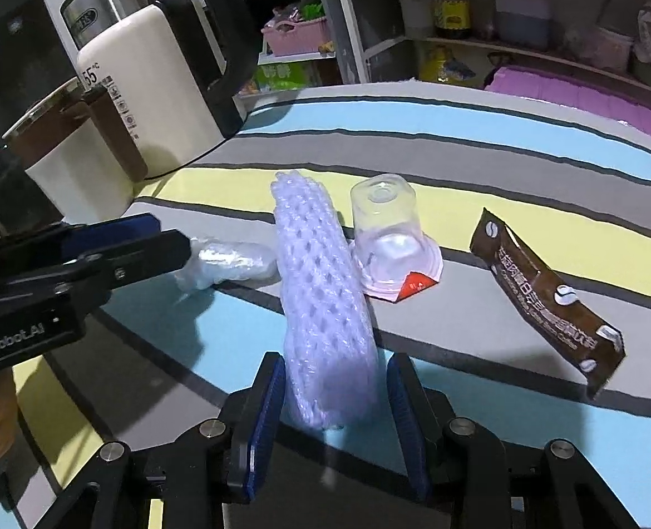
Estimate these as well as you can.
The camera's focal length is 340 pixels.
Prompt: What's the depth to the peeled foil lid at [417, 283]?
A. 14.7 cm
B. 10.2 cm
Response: A

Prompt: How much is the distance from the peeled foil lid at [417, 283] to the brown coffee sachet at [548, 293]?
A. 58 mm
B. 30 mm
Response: A

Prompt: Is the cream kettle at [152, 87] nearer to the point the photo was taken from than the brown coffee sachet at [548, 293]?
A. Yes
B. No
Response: B

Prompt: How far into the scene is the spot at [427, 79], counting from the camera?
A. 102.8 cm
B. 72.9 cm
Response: A

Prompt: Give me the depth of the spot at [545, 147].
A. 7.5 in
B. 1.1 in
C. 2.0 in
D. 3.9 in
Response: A

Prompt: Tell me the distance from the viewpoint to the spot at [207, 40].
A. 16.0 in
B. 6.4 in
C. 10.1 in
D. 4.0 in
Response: C

